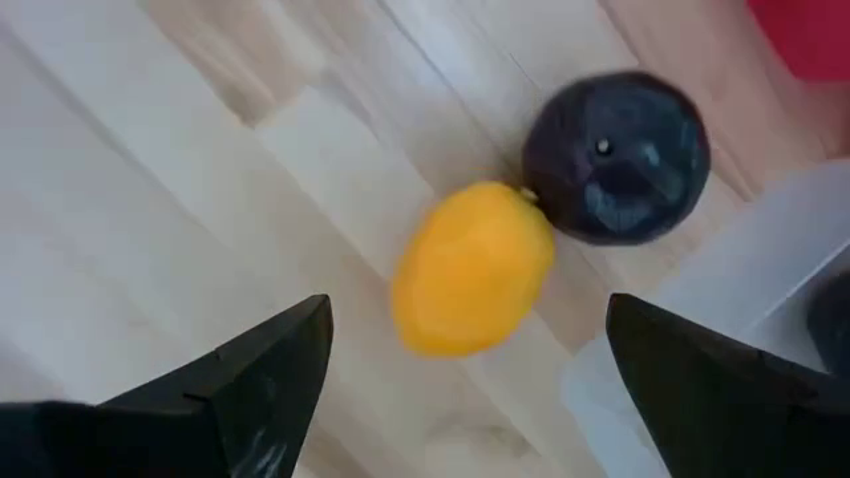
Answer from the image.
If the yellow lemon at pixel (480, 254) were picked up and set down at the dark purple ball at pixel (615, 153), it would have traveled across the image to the right.
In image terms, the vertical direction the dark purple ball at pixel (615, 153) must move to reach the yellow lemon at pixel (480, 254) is down.
